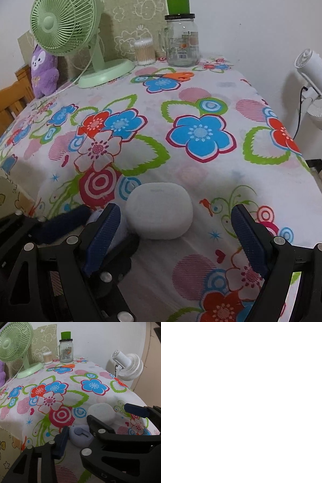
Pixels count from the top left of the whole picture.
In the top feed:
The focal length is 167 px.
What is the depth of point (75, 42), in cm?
24.6
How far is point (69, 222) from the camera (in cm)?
10.8
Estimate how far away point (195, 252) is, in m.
0.11
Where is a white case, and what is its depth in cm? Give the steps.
Position in the image: (159, 211)
Opposite edges: (124, 211), (193, 211)
Apparent span = 193 - 124 = 69 px
Actual span ≈ 5.2 cm
Distance from the camera = focal length · actual span / apparent span = 167 · 5.2 / 69 = 12.6 cm
